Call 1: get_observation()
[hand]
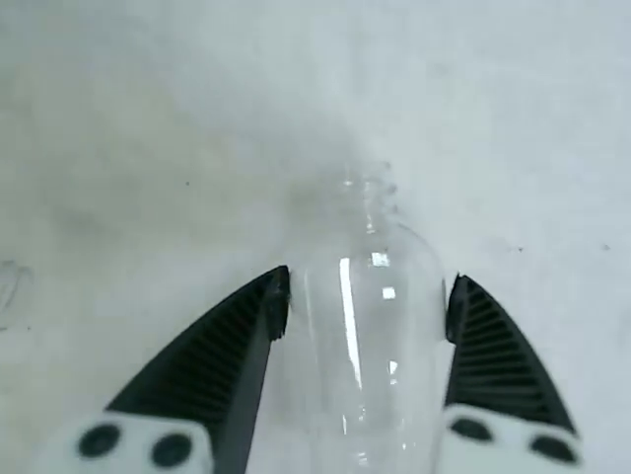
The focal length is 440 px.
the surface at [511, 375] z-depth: 91 mm.
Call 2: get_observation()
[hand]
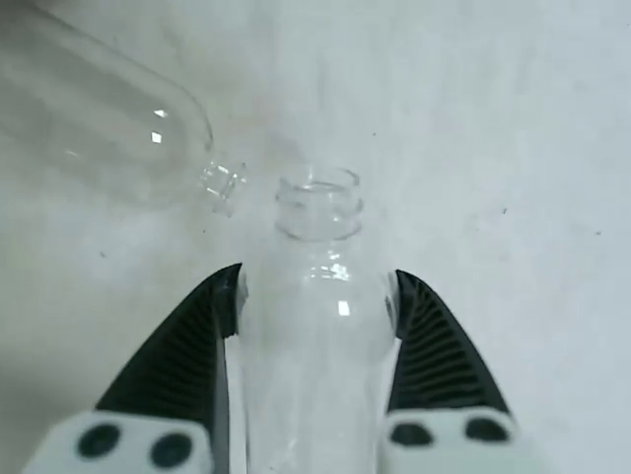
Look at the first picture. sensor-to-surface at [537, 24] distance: 119 mm.
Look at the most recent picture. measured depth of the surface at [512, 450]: 72 mm.
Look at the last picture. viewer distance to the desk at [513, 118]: 167 mm.
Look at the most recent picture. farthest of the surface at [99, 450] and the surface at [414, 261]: The surface at [414, 261].
